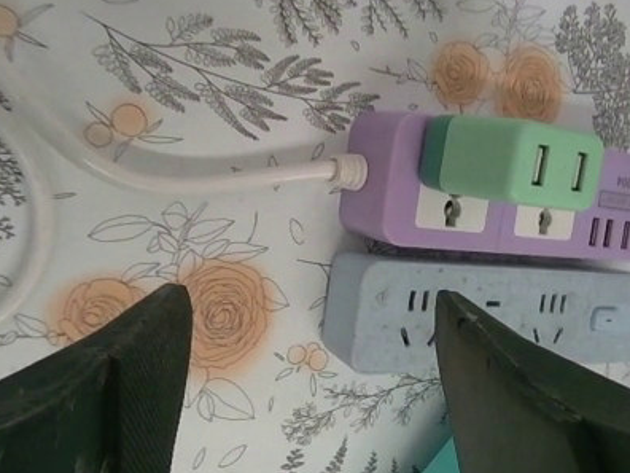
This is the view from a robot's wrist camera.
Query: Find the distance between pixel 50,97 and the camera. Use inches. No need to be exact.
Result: 8 inches.
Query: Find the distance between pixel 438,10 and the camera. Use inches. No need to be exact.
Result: 10 inches.
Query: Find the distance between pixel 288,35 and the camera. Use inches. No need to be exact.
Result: 9 inches.
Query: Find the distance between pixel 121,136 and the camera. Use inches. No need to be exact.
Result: 8 inches.
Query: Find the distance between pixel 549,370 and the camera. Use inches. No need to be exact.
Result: 4 inches.
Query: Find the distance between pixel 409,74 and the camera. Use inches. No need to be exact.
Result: 10 inches.
